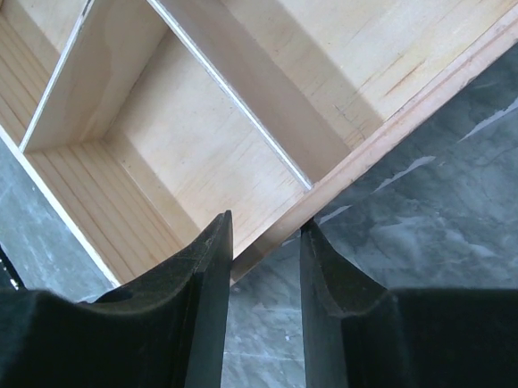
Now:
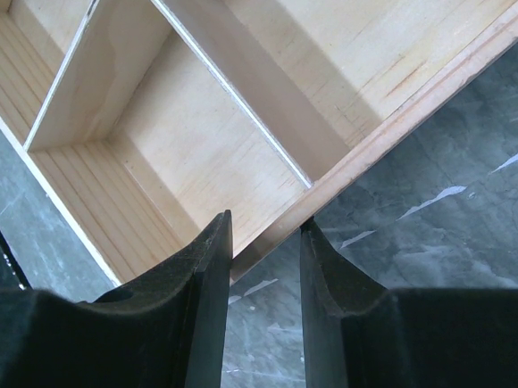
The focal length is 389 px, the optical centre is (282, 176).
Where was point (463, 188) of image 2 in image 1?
[434, 158]
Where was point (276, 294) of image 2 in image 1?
[259, 274]
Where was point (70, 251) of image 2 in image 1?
[58, 244]
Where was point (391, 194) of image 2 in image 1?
hidden
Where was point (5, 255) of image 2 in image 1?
out of view
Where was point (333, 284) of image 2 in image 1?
on the gripper
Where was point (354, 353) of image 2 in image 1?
on the gripper
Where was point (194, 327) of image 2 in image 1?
on the gripper
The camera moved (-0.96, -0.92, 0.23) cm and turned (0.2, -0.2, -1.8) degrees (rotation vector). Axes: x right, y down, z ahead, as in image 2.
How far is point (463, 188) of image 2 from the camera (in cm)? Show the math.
Match in image 1: (434, 158)
Lens distortion: small
Corrected for the turn = (434, 158) rotated by (-0.2, 0.2, 1.8) degrees = (436, 164)
Parallax in x = 436 − 463 = -27 px
Pixels from centre = 436 − 282 = 154 px
Depth = (focal length × move right − pixels from centre × move ahead) ÷ parallax = (389 × (-0.96) − 154 × 0.23) ÷ (-27) = (-373.44 − 35.42) ÷ (-27) = -408.86 ÷ (-27) = 15.1 cm
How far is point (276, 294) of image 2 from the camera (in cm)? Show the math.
Match in image 1: (259, 274)
Lens distortion: small
Corrected for the turn = (259, 274) rotated by (-0.2, 0.2, 1.8) degrees = (257, 275)
Parallax in x = 257 − 276 = -19 px
Pixels from centre = 257 − 282 = -25 px
Depth = (focal length × move right − pixels from centre × move ahead) ÷ parallax = (389 × (-0.96) − (-25) × 0.23) ÷ (-19) = (-373.44 − (-5.75)) ÷ (-19) = -367.69 ÷ (-19) = 19.4 cm
